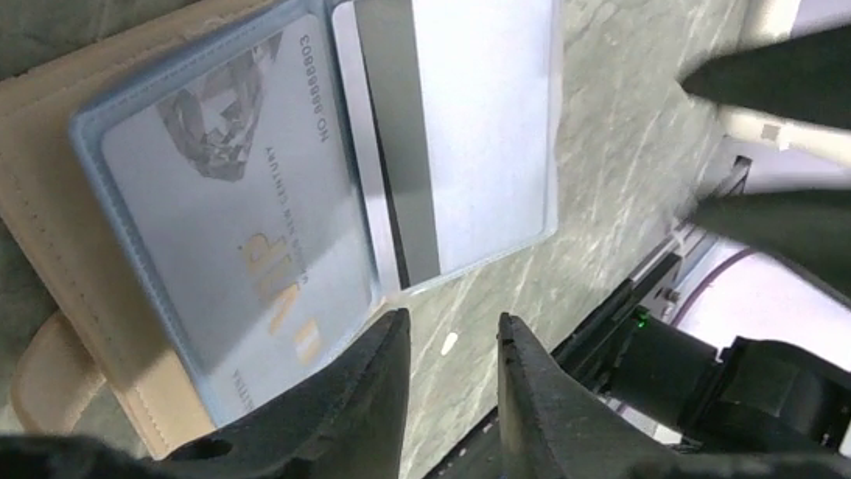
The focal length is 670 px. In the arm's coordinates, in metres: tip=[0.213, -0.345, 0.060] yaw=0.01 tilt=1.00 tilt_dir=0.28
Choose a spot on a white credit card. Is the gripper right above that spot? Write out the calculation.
White credit card: at (227, 164)
Where the gripper would land: (324, 262)
Offset right in the picture ≈ -0.020 m
Offset up in the picture ≈ 0.038 m
Picture right, in the arm's axes = (cos(yaw), sin(yaw)) = (cos(0.01), sin(0.01)) = (1.000, 0.010)
Picture up, in the arm's axes = (-sin(yaw), cos(yaw)) = (-0.010, 1.000)
Move = offset right × picture right + offset up × picture up = -0.020 × (1.000, 0.010) + 0.038 × (-0.010, 1.000) = (-0.020, 0.038) m
Target = tip + move = (0.213, -0.345) + (-0.020, 0.038) = (0.193, -0.307) m
Length of the move = √((-0.020)² + 0.038²) = 0.043 m
Lined up (within 0.02 m)? 0.043 ≥ 0.02, so no
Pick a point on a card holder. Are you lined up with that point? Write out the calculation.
Card holder: at (319, 157)
Where the gripper would land: (324, 262)
Offset right in the picture ≈ 0.005 m
Offset up in the picture ≈ 0.027 m
Picture right, in the arm's axes = (cos(yaw), sin(yaw)) = (cos(0.01), sin(0.01)) = (1.000, 0.010)
Picture up, in the arm's axes = (-sin(yaw), cos(yaw)) = (-0.010, 1.000)
Move = offset right × picture right + offset up × picture up = 0.005 × (1.000, 0.010) + 0.027 × (-0.010, 1.000) = (0.005, 0.027) m
Target = tip + move = (0.213, -0.345) + (0.005, 0.027) = (0.218, -0.318) m
Length of the move = √(0.005² + 0.027²) = 0.027 m
Lined up (within 0.02 m)? 0.027 ≥ 0.02, so no
